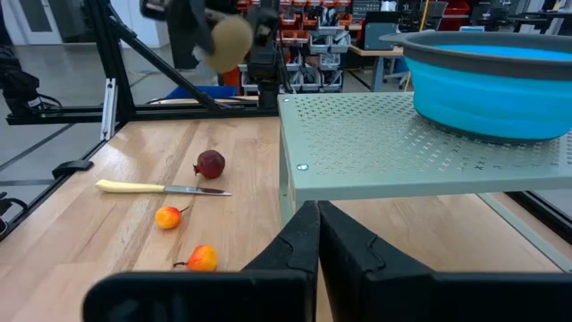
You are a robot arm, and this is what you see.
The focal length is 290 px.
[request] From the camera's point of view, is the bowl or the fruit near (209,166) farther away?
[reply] fruit
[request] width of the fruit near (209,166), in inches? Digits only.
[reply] 1.7
